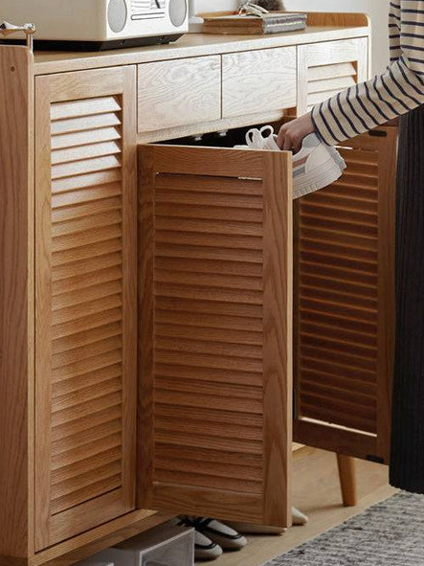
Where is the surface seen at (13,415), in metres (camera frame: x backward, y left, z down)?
(-2.38, 0.31, 0.21)

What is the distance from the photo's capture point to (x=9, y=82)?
2287 millimetres

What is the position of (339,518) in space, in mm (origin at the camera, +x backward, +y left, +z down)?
(-3331, -275, 510)

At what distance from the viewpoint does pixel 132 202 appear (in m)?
2.60

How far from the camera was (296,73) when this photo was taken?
3085 mm

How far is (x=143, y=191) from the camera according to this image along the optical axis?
261 centimetres

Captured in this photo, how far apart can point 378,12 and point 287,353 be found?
2.05 meters

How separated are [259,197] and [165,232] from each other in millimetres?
201

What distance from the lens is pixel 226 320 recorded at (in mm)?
2579

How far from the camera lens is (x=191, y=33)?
3080mm

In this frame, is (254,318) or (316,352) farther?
(316,352)

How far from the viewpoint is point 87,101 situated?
2.44m

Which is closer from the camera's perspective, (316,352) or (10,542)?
(10,542)

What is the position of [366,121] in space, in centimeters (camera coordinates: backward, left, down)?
(-262, -27, -28)

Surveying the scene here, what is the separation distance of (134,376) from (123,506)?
224 mm

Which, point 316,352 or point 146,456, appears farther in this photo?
point 316,352

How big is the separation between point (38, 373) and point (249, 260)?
0.41 m

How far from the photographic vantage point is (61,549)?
2487mm

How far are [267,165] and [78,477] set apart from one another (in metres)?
0.60

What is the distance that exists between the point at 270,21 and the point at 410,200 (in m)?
0.58

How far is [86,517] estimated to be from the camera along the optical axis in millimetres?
2545
